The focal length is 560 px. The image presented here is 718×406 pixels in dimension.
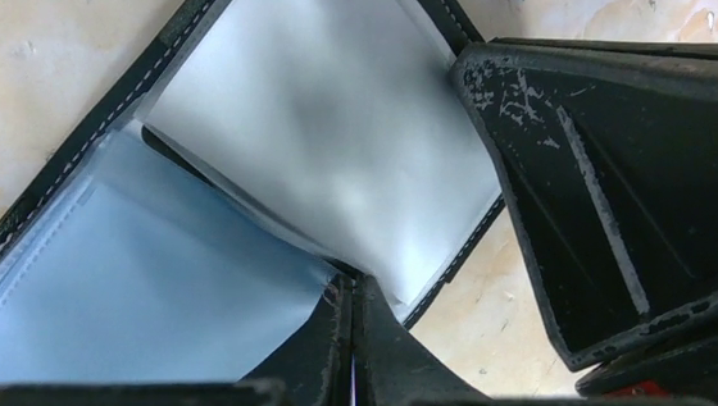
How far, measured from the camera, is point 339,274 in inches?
5.85

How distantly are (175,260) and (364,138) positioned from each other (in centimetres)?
5.5

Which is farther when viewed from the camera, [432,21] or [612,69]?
[432,21]

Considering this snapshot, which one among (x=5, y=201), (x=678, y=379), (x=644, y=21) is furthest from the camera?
(x=644, y=21)

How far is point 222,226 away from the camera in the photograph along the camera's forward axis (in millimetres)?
133

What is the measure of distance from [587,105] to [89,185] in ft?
0.344

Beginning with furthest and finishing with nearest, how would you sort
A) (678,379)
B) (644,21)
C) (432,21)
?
1. (644,21)
2. (432,21)
3. (678,379)

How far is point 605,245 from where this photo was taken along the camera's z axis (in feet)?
0.373

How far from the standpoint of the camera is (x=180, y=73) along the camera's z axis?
0.372ft

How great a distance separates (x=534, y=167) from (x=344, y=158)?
0.148ft

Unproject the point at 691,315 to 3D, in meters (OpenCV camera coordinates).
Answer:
(0.055, 0.019, 0.091)

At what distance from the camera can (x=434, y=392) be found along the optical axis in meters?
0.078

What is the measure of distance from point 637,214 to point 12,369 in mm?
137

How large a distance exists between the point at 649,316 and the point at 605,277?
1.7cm

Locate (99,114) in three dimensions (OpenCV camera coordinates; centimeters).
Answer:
(-5.6, -1.9, 11.9)

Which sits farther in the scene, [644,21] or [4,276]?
[644,21]

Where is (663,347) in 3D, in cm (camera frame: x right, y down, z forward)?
(5.4, 2.5, 9.7)

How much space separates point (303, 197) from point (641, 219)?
7.4 cm

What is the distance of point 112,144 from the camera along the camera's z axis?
0.119 metres

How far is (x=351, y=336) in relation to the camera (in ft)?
0.335

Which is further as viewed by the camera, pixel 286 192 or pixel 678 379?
pixel 286 192

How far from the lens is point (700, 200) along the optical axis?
9.5 cm

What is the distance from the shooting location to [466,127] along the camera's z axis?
154 millimetres
